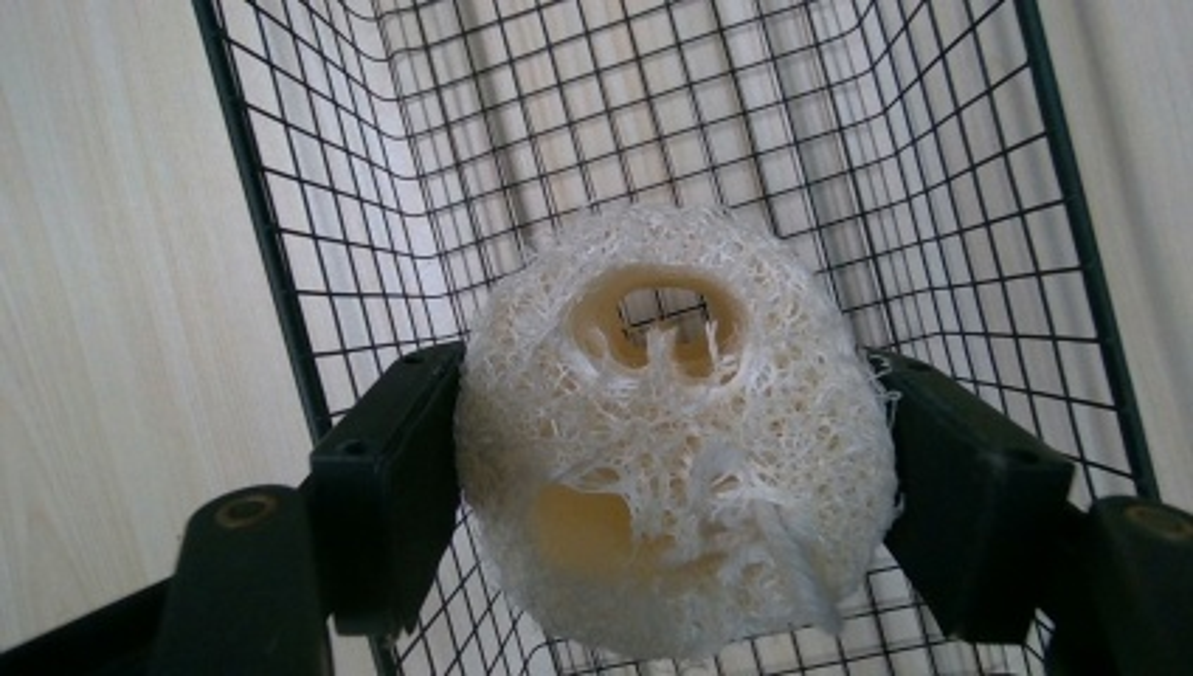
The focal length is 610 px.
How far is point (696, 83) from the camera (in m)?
0.184
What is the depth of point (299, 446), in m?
0.208
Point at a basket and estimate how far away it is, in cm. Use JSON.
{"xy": [445, 122], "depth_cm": 19.5}
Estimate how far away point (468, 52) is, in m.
0.193
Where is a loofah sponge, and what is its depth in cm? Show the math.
Location: (676, 466)
Edge pixels: (460, 473), (880, 390)
Span in pixels = sqrt((880 - 460)**2 + (473 - 390)**2) = 428 px
Physical span ~ 5.9 cm
Distance = focal length * physical span / span in pixels = 610 * 5.9 / 428 = 8.4 cm
